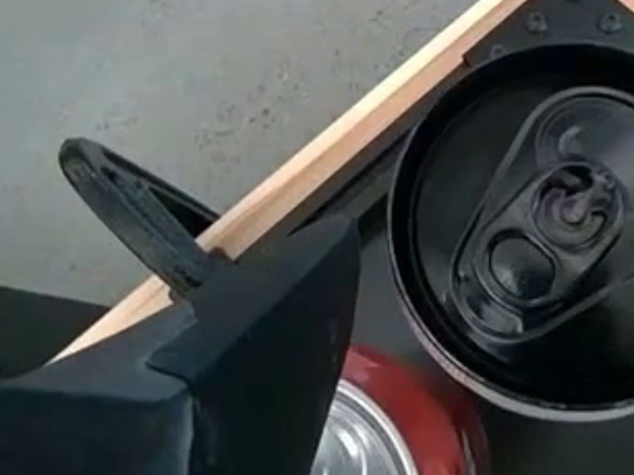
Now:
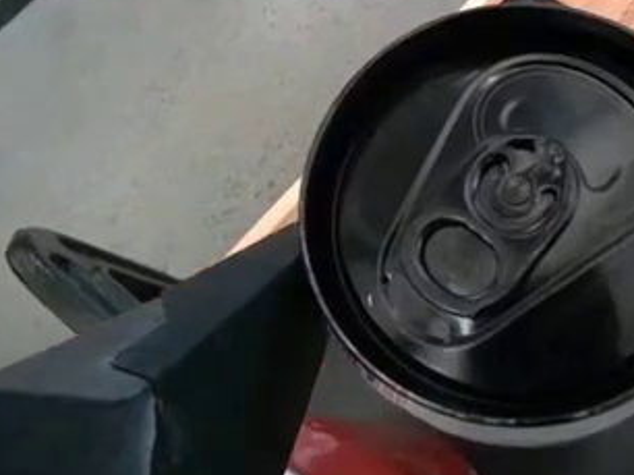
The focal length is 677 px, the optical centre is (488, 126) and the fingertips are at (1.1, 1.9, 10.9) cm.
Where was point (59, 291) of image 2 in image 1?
[110, 203]
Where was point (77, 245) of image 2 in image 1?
[119, 160]
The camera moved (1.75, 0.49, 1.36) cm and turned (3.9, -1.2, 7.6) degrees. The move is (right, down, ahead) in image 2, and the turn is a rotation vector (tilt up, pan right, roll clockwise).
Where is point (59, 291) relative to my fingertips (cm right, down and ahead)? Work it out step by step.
Match in image 1: (110, 203)
Lens distortion: small
With the camera's turn undone = (110, 203) rotated by (-3.9, 1.2, -7.6) degrees = (140, 298)
Parallax in x = 140 - 59 = 81 px
Pixels from centre = 140 - 488 = -348 px
Depth = (focal length * move right - pixels from centre * move ahead) / parallax = (677 * 1.75 - (-348) * 1.36) / 81 = (1184.75 - (-473.28)) / 81 = 1658.03 / 81 = 20.5 cm
Right of the camera: about -13.2 cm
Down from the camera: about 5.0 cm
From the fingertips = (right, down, depth) - fingertips = (-13.2, 5.0, 20.5) - (1.1, 1.9, 10.9) = (-14.3, 3.1, 9.6) cm
Would closing now pinch that exact spot? no
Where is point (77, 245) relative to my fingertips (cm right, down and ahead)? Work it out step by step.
Match in image 1: (119, 160)
Lens distortion: small
With the camera's turn undone = (119, 160) rotated by (-3.9, 1.2, -7.6) degrees = (145, 253)
Parallax in x = 145 - 77 = 68 px
Pixels from centre = 145 - 488 = -343 px
Depth = (focal length * move right - pixels from centre * move ahead) / parallax = (677 * 1.75 - (-343) * 1.36) / 68 = (1184.75 - (-466.48)) / 68 = 1651.23 / 68 = 24.3 cm
Right of the camera: about -15.0 cm
Down from the camera: about 4.3 cm
From the fingertips = (right, down, depth) - fingertips = (-15.0, 4.3, 24.3) - (1.1, 1.9, 10.9) = (-16.1, 2.4, 13.4) cm
Would closing now pinch that exact spot? no
